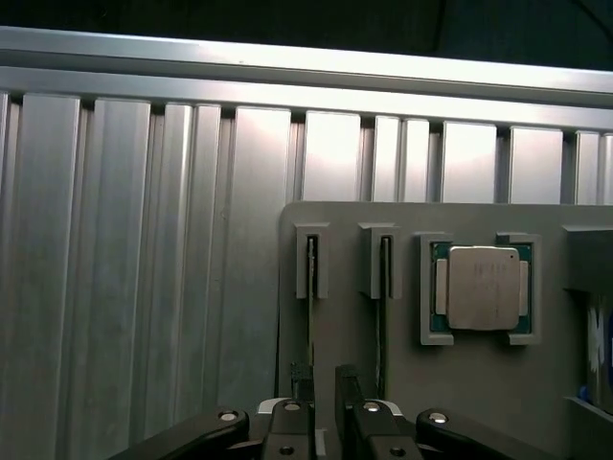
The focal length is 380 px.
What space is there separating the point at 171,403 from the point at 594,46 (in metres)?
1.485

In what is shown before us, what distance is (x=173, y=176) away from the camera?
21.3 centimetres

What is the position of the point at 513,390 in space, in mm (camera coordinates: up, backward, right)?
(-86, -207, 115)

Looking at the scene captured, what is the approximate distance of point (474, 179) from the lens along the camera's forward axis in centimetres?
21.7

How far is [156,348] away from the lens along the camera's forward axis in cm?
20.9

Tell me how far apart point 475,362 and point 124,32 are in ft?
4.020

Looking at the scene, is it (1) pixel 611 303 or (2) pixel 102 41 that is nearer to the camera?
(1) pixel 611 303

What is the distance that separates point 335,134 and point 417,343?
0.125 m

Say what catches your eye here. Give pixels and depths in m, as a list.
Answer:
- processor (483, 288): 0.193 m

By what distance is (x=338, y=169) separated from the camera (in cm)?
21.5

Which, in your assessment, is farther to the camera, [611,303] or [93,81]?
[93,81]

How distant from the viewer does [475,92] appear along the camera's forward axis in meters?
0.221

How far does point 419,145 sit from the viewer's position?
0.217 meters

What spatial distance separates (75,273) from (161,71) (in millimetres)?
124

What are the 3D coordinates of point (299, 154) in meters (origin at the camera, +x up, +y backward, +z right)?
(0.046, -0.216, -0.004)

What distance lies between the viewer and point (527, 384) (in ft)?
0.679

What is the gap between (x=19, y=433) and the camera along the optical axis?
205mm
